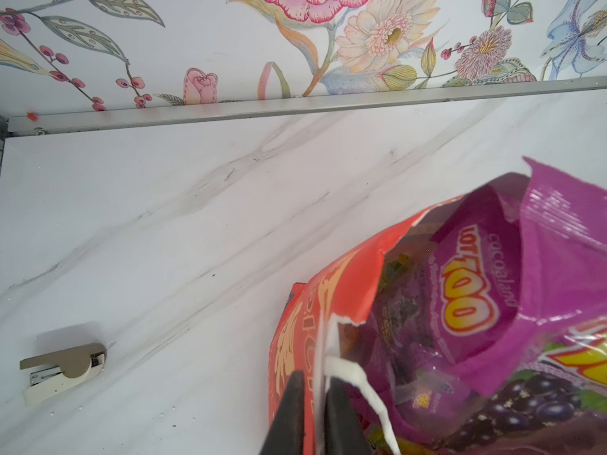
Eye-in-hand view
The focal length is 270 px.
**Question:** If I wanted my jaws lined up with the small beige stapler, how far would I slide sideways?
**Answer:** 22.6 cm to the left

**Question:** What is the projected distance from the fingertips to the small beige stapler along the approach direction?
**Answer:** around 11.7 cm

